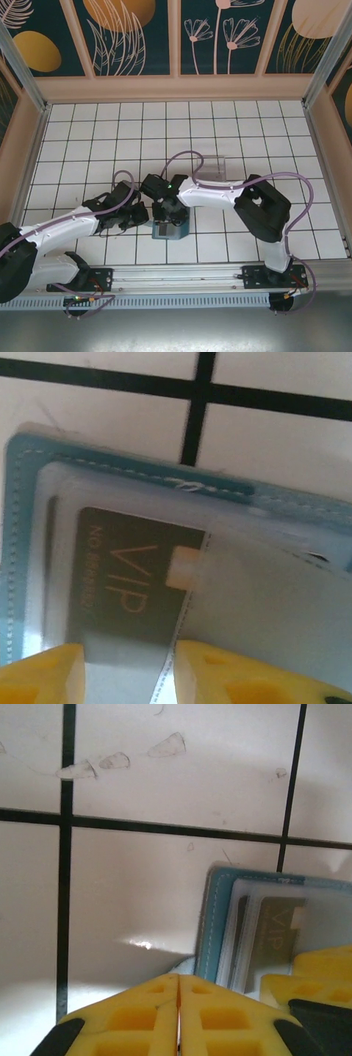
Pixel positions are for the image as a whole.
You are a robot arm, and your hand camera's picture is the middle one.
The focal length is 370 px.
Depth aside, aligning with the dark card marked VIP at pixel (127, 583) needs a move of zero centimetres to the left and two centimetres up.
